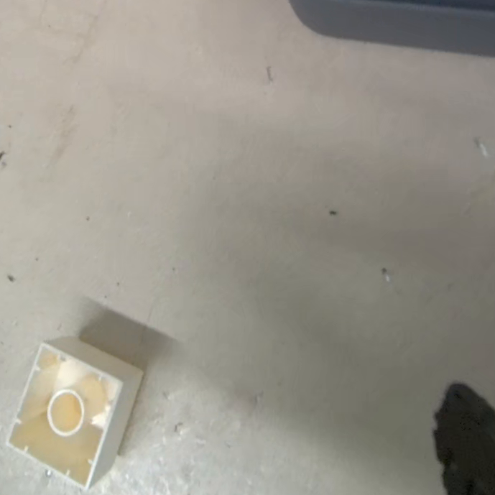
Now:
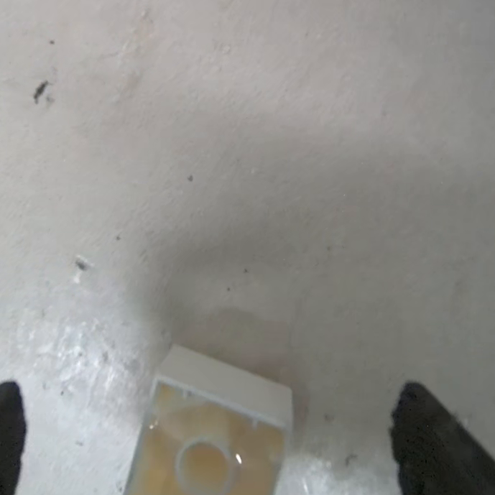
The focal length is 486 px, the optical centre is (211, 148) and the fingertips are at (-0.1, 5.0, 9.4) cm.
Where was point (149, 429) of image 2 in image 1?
[31, 381]
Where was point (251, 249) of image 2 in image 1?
[122, 269]
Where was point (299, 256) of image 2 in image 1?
[154, 274]
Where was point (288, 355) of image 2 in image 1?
[141, 346]
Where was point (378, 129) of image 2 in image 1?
[210, 187]
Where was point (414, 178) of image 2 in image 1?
[231, 221]
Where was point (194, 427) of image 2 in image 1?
[62, 381]
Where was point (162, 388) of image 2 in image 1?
[44, 353]
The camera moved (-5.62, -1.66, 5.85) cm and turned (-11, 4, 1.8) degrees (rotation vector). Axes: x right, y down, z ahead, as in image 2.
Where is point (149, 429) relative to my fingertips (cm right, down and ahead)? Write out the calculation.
Match in image 1: (31, 381)
Lens distortion: small
Corrected for the turn = (31, 381) rotated by (11, -4, -1.8) degrees = (11, 285)
Parallax in y = 285 - 429 = -144 px
Pixels from centre = 285 - 148 = 137 px
Depth = (focal length * move down - pixels from centre * move ahead) / parallax = (486 * (-1.66) - 137 * 5.85) / (-144) = (-806.76 - 801.45) / (-144) = -1608.21 / (-144) = 11.2 cm
Right of the camera: about -1.4 cm
Down from the camera: about 6.1 cm
Offset = (right, down, depth) - fingertips = (-1.4, 6.1, 11.2) - (-0.1, 5.0, 9.4) = (-1.3, 1.1, 1.8) cm
Between the fingers? maybe
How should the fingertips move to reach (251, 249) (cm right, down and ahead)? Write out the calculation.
Match in image 1: (122, 269)
Lens distortion: small
Corrected for the turn = (122, 269) rotated by (11, -4, -1.8) degrees = (92, 178)
Parallax in x = 92 - 251 = -159 px
Pixels from centre = 92 - 211 = -119 px
Depth = (focal length * move right - pixels from centre * move ahead) / parallax = (486 * (-5.62) - (-119) * 5.85) / (-159) = (-2731.32 - (-696.15)) / (-159) = -2035.17 / (-159) = 12.8 cm
Right of the camera: about 1.1 cm
Down from the camera: about 2.5 cm
Offset = (right, down, depth) - fingertips = (1.1, 2.5, 12.8) - (-0.1, 5.0, 9.4) = (1.2, -2.5, 3.4) cm
Between the fingers? no
